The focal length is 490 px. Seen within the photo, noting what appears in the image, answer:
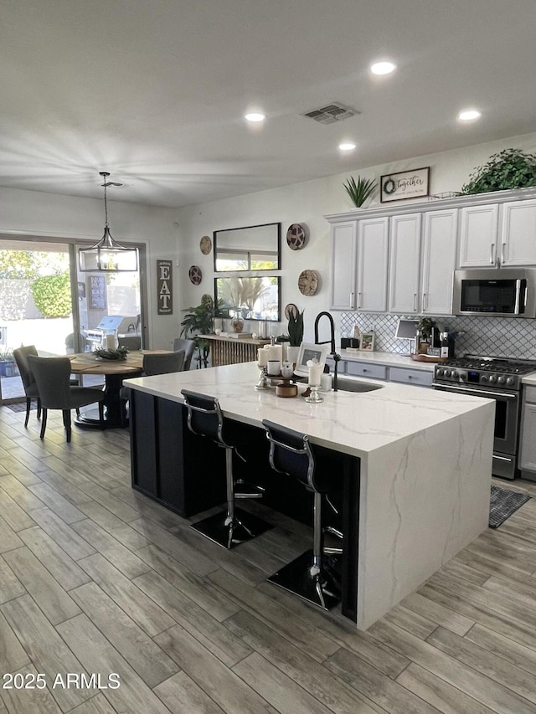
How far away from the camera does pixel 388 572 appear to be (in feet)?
7.84

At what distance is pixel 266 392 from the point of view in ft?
10.9

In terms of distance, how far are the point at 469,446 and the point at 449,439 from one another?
278mm

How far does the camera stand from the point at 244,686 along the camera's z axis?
1.95 m

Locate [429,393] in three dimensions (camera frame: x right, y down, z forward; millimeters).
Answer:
(1048, 240, 3207)

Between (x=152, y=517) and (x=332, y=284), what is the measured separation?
3211 mm

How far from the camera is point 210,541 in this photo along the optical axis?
121 inches

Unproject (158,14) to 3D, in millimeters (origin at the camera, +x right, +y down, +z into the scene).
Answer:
(-529, -1657, 2387)

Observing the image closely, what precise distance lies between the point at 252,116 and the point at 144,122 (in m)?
0.86

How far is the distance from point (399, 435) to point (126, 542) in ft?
6.05

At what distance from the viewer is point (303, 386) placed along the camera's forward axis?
3.49 meters

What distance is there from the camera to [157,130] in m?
4.06

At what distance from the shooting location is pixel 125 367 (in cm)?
523

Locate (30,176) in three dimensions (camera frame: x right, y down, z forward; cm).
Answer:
(-275, -209, 571)

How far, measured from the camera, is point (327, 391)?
10.8 ft

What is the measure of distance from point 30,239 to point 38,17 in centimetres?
482

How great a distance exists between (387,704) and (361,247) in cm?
414

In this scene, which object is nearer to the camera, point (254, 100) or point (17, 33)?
point (17, 33)

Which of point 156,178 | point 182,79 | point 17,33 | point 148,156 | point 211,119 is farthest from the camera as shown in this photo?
point 156,178

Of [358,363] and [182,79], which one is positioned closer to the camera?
[182,79]

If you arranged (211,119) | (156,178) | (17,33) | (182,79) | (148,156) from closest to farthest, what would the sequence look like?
(17,33) < (182,79) < (211,119) < (148,156) < (156,178)

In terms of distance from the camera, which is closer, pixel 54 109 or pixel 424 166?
pixel 54 109

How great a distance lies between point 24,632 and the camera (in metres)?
2.27
